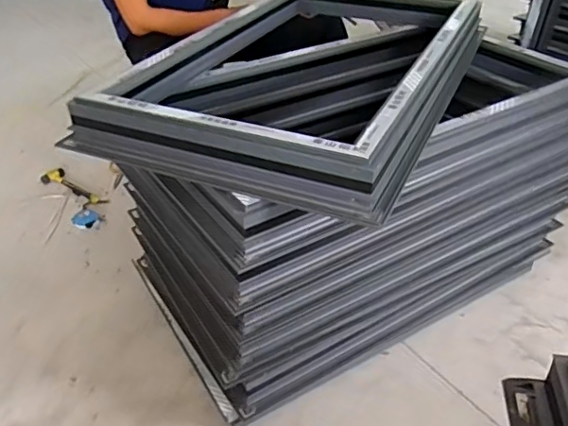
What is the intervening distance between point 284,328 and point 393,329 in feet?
1.210

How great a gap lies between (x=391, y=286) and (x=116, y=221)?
3.010 feet

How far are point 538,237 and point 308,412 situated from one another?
0.713m

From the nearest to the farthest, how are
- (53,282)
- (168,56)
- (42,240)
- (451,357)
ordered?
1. (168,56)
2. (451,357)
3. (53,282)
4. (42,240)

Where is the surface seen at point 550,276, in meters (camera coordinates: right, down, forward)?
(0.685, 0.162, 1.394)

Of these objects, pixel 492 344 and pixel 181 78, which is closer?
pixel 181 78

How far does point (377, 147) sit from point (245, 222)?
20.5cm

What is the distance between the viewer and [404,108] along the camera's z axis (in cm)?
82.9

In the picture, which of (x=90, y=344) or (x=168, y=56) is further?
(x=90, y=344)

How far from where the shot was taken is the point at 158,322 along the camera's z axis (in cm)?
134.3

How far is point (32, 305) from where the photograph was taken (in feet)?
4.521

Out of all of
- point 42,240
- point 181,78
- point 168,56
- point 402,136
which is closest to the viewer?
point 402,136

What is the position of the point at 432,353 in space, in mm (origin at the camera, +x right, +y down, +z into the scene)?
(347, 329, 1277)

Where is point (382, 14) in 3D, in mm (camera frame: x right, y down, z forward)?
(270, -545, 1487)

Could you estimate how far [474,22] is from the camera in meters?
1.253

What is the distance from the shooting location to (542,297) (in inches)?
53.26

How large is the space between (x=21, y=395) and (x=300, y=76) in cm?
94.0

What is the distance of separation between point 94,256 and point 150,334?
365 mm

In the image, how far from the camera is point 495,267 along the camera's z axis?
1323 millimetres

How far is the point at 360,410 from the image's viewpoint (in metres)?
1.098

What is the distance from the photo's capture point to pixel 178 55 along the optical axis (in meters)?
1.036

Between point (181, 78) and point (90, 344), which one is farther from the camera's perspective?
point (90, 344)

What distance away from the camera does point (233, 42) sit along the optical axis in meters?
1.212
